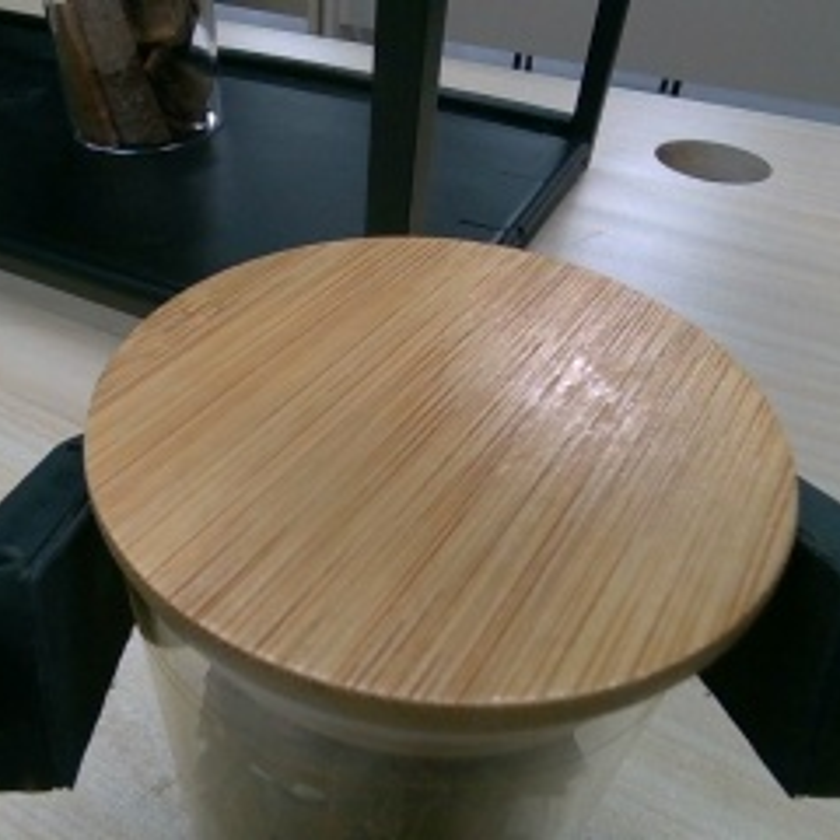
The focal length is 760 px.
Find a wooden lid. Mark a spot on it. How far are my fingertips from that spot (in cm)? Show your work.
Where the fingertips would meet: pixel (384, 465), depth ≈ 11.2 cm
Wooden lid: pixel (442, 463), depth ≈ 6.0 cm
Forward = object depth - fingertip depth = 6.0 - 11.2 = -5.2 cm
Right of the fingertips ≈ 0.0 cm
Down from the fingertips ≈ -0.3 cm
Total distance = √(forward² + right² + down²) = √((-5.2)² + 0.0² + (-0.3)²) = 5.2 cm
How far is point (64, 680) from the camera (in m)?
0.07
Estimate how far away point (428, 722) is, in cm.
4.7
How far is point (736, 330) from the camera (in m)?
0.24
